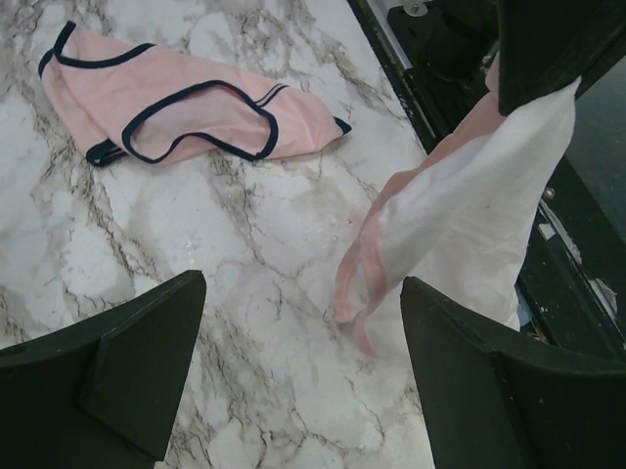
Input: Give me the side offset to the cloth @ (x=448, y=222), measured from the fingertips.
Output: About 2.0 inches to the right.
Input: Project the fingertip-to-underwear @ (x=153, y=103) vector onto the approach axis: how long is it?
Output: 10.1 inches forward.
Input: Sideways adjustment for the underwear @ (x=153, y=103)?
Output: 6.0 inches to the left or so.
